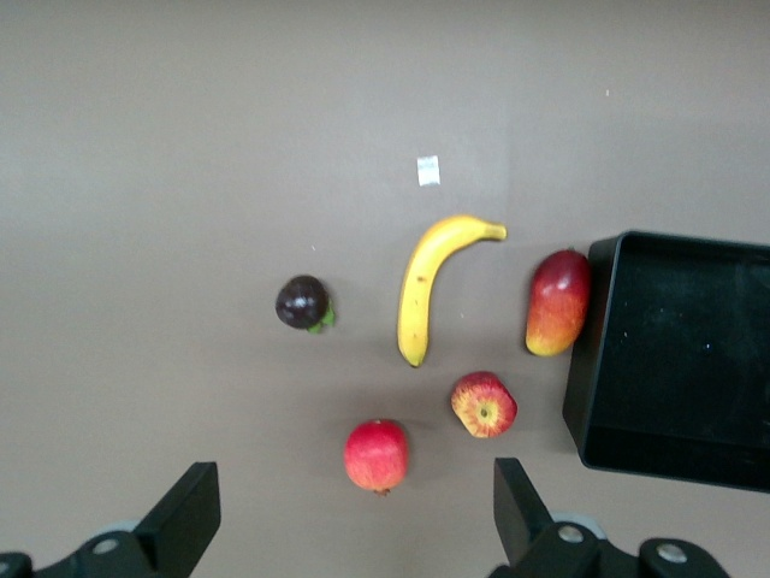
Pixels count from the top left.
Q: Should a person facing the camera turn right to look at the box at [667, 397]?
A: no
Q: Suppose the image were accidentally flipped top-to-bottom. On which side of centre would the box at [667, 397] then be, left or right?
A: right
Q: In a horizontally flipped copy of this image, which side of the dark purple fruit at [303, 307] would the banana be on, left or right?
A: left
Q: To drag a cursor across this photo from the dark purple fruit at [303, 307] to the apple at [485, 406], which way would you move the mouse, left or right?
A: right
